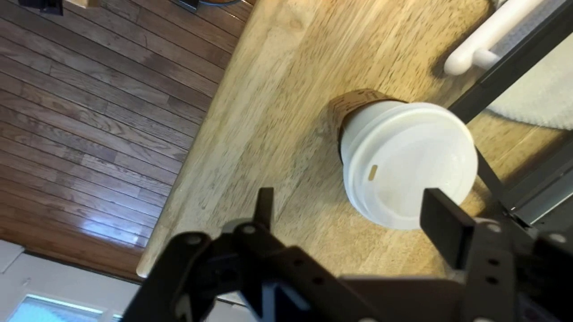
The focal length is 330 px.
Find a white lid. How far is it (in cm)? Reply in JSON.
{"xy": [416, 169], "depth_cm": 20.3}
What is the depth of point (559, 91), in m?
0.30
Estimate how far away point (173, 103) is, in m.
1.25
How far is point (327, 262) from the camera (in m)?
0.39
